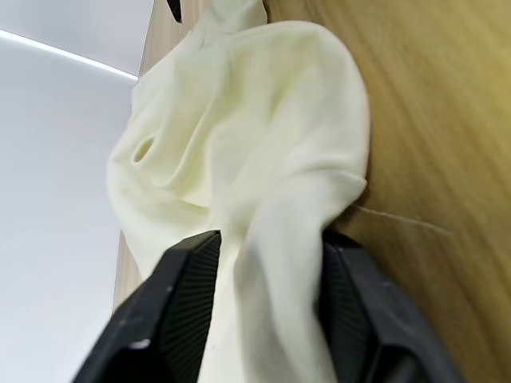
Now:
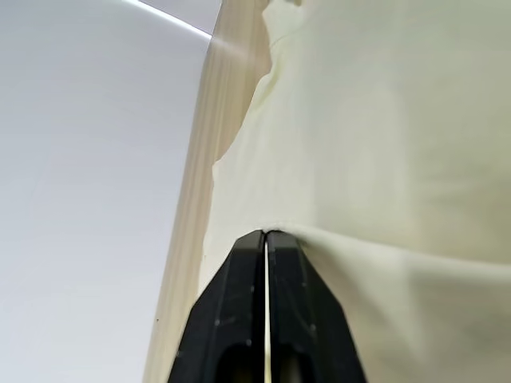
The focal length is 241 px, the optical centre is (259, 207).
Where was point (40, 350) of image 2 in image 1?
out of view
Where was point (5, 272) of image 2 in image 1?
out of view
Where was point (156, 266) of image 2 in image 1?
[75, 338]
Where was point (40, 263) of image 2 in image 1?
out of view
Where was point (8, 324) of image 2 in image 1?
out of view
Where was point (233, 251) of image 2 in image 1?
on the gripper
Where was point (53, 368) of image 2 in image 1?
out of view
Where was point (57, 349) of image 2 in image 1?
out of view
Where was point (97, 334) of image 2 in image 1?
out of view
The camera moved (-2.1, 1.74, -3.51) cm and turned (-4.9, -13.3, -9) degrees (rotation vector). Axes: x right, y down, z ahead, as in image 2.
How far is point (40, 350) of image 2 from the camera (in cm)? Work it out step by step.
In image 1: out of view, so can't triangulate
Depth ≈ 49.8 cm
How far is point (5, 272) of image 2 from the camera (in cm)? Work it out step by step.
In image 1: out of view, so can't triangulate
Depth ≈ 49.0 cm
